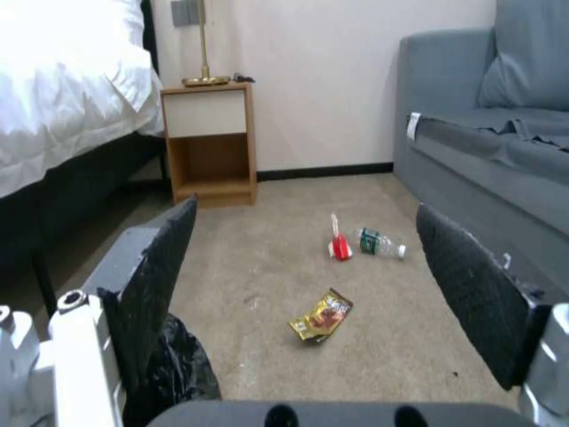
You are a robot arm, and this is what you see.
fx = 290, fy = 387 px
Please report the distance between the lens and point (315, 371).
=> 655 millimetres
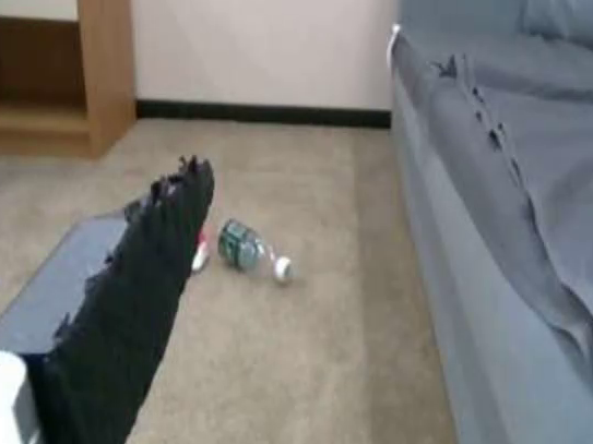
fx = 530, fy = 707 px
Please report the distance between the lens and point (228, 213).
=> 1279 millimetres
